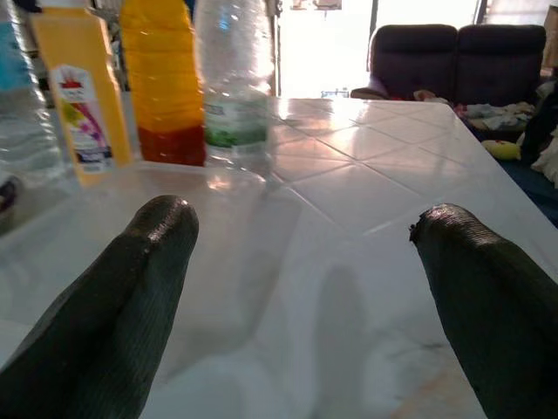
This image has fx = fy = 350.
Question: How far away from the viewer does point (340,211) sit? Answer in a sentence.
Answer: The estimated depth of point (340,211) from the camera is 30.8 centimeters.

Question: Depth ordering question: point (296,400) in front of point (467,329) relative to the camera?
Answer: No.

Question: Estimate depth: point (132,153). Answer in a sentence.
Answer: In camera coordinates, point (132,153) has a depth of 37.3 centimeters.

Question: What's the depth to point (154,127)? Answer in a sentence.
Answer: In this image, the depth of point (154,127) is roughly 32.3 centimeters.

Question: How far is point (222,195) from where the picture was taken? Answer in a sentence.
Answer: In this image, the depth of point (222,195) is roughly 32.9 centimeters.

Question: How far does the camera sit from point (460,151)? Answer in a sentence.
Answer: Point (460,151) sits 46.1 centimeters from the camera.

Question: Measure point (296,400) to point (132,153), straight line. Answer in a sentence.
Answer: A string stretched from point (296,400) to point (132,153) would measure 30.7 centimeters.

